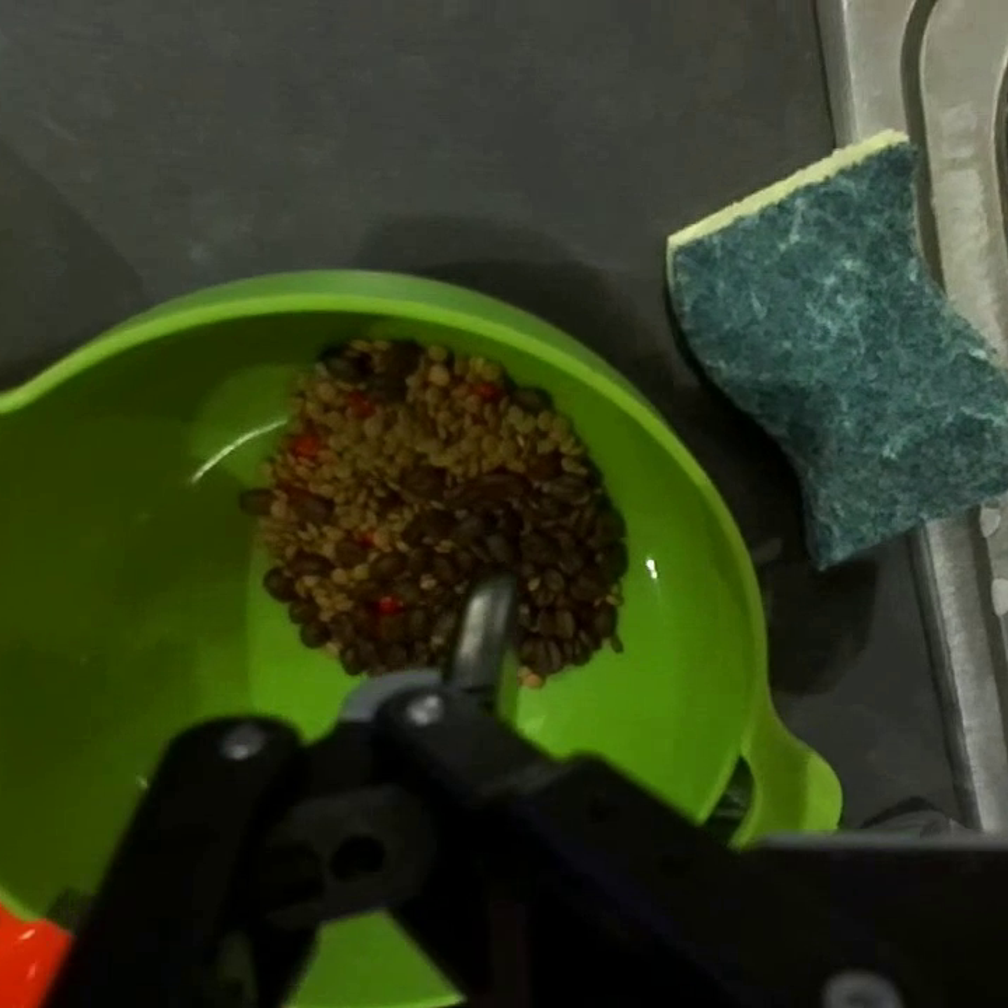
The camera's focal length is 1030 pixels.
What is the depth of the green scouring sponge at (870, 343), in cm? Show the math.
True span ≈ 6.1 cm
Endpoints: (736, 403), (950, 309)
Span in pixels = sqrt((950 - 736)^2 + (403 - 309)^2) = 234 px
Depth = focal length * true span / span in pixels = 1030 * 6.1 / 234 = 26.9 cm
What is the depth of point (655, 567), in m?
0.282
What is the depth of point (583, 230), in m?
0.274
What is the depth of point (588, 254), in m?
0.277
